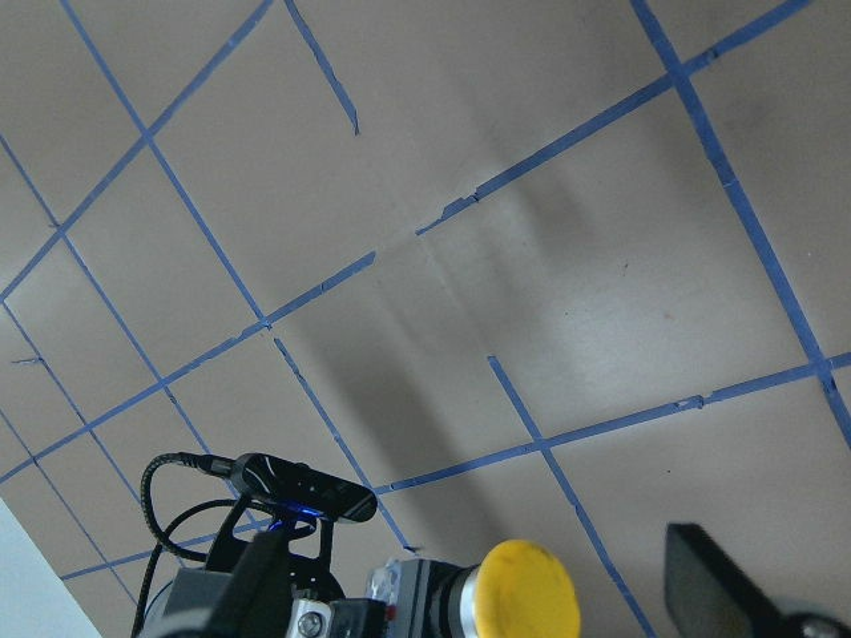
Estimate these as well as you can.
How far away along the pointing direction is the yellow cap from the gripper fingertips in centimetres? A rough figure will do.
5 centimetres or so.
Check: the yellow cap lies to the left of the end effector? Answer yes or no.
No.
